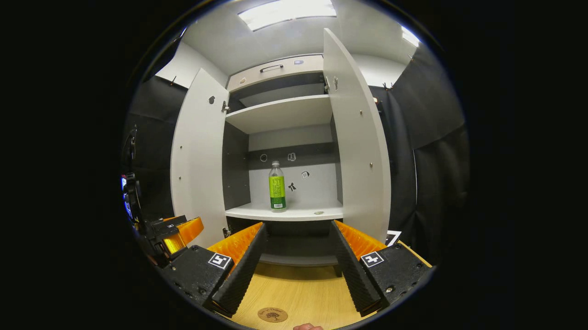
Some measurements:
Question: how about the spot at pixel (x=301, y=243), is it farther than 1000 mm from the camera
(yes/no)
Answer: no

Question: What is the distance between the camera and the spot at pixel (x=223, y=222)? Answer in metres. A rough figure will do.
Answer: 0.51 m

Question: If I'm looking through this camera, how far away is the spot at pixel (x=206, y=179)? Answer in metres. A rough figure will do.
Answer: 0.44 m

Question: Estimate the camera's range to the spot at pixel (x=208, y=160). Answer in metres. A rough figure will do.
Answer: 0.45 m

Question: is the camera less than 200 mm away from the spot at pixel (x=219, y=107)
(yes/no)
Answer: no

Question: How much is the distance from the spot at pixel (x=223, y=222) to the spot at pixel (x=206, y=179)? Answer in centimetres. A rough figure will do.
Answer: 23 cm

